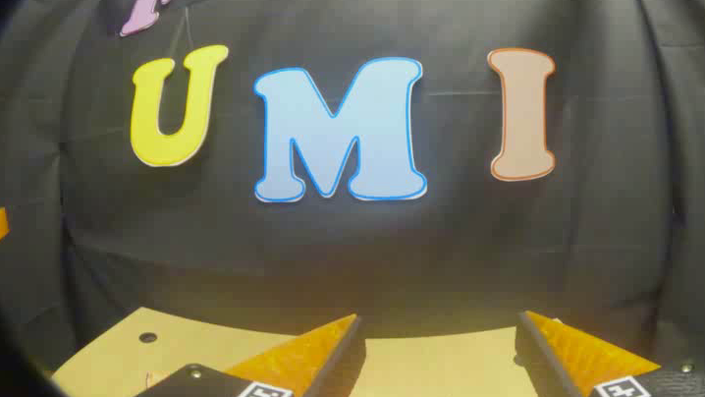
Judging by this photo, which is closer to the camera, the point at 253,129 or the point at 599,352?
the point at 599,352

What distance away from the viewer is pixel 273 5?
61.6 cm

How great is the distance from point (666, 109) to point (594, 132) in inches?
8.71

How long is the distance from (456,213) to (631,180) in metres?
0.421

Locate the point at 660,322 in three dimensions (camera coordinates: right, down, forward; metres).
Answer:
(0.671, 0.360, 0.407)

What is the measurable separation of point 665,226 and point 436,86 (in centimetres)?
65.2

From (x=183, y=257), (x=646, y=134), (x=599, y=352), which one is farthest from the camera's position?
(x=183, y=257)

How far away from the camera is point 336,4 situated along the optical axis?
2.007 ft

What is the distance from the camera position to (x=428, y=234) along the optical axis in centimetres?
63.5

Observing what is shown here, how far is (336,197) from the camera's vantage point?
64.4 cm

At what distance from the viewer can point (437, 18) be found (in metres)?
0.590

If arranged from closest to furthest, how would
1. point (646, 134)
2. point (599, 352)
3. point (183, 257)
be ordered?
point (599, 352)
point (646, 134)
point (183, 257)

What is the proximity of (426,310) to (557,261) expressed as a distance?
331mm

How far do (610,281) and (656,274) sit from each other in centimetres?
12.8

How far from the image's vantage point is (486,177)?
0.603m

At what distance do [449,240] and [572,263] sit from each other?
310 mm

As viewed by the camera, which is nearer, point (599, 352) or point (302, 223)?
point (599, 352)

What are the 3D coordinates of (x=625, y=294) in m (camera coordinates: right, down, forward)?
(0.622, 0.282, 0.504)

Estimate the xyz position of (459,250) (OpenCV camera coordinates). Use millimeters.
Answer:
(222, 127, 633)

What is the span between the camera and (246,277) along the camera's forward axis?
0.693m

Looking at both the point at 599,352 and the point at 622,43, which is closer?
the point at 599,352

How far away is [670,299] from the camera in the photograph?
395mm

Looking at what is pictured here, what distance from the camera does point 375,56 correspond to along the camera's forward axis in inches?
24.26
